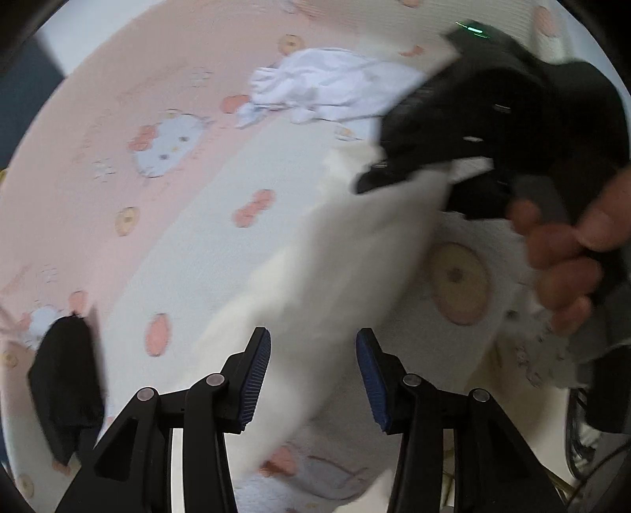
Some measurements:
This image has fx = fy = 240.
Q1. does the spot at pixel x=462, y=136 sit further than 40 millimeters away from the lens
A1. yes

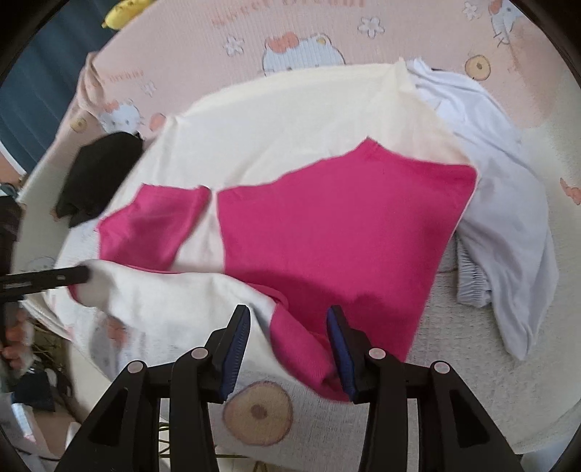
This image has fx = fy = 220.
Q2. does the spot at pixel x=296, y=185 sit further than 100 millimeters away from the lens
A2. yes

